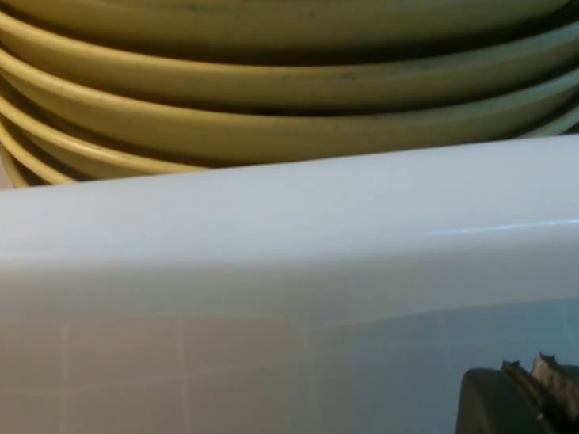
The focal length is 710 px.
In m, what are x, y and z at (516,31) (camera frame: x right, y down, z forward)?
(0.052, -0.043, 0.170)

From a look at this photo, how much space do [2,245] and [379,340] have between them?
9.6cm

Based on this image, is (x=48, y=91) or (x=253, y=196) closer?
(x=253, y=196)

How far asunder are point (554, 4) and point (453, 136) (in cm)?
3.7

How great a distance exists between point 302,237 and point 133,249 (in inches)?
1.23

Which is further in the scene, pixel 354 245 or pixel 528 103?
pixel 528 103

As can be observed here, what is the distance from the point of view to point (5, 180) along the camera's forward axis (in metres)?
0.256

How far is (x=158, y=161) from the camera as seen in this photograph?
0.583 ft

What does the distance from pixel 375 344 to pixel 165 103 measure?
0.081 m

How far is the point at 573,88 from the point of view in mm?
195

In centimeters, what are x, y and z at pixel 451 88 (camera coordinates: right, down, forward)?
(3.7, -3.0, 16.9)

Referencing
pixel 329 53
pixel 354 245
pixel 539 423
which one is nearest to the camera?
pixel 539 423

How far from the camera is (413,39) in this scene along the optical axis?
16.0 cm

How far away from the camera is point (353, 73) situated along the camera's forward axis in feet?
0.521

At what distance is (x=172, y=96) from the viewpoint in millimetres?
168

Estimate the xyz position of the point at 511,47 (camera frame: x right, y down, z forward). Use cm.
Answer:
(5.0, -3.8, 16.6)

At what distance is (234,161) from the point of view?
176mm

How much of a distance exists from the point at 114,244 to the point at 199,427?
0.101 meters

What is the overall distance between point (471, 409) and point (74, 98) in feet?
0.387

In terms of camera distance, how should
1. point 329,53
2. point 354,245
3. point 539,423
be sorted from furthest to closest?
point 329,53 > point 354,245 > point 539,423

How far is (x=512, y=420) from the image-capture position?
99mm

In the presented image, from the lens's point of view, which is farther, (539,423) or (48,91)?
(48,91)

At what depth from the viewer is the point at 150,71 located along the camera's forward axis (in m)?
0.162
